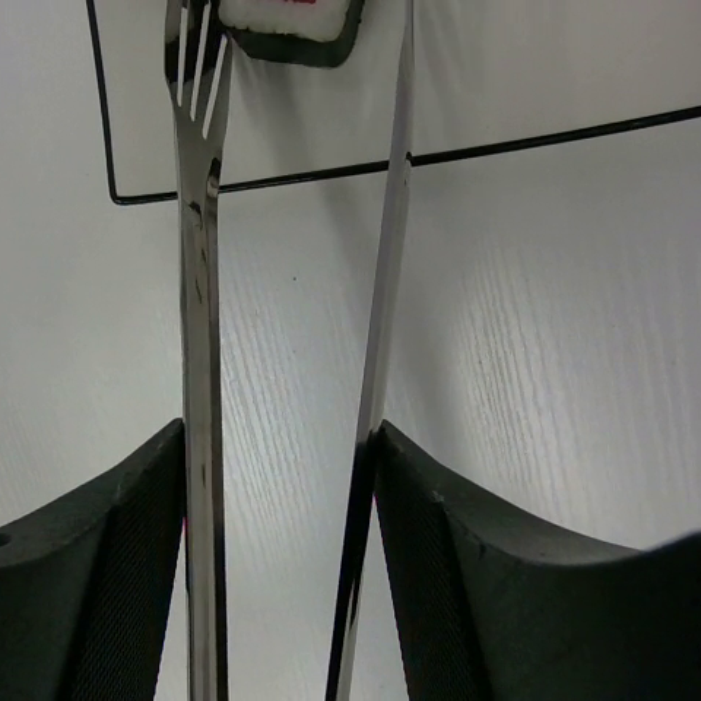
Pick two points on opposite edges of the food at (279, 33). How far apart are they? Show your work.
Actual size ~ 4.1 cm
Edges: (231, 33), (355, 33)
Size in the image = 355 - 231 = 124 px
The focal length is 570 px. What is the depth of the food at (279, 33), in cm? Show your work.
Distance = focal length * actual size / size in the image = 570 * 4.1 / 124 = 18.8 cm
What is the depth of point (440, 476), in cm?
10.3
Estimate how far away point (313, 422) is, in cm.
23.6
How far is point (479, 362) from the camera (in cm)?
21.5
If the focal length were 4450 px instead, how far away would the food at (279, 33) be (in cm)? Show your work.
Distance = focal length * actual size / size in the image = 4450 * 4.1 / 124 = 147.1 cm
